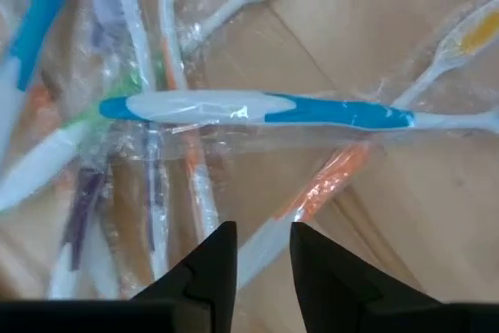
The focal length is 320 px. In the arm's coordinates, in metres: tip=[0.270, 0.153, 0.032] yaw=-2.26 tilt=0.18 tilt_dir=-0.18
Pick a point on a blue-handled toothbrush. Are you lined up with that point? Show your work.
Blue-handled toothbrush: at (5, 96)
Spot straight below the gripper: (264, 199)
Offset right in the image ≈ -0.106 m
Offset up in the image ≈ 0.046 m
Image right, in the arm's axes = (cos(yaw), sin(yaw)) = (cos(-2.26), sin(-2.26)) = (-0.636, -0.772)
Image up, in the arm's axes = (-sin(yaw), cos(yaw)) = (0.772, -0.636)
Move = offset right × image right + offset up × image up = -0.106 × (-0.636, -0.772) + 0.046 × (0.772, -0.636) = (0.103, 0.053) m
Goal = tip + move = (0.270, 0.153) + (0.103, 0.053) = (0.373, 0.206) m
Distance to move = √(0.103² + 0.053²) = 0.116 m
Lined up (within 0.02 m)? 0.116 ≥ 0.02, so no
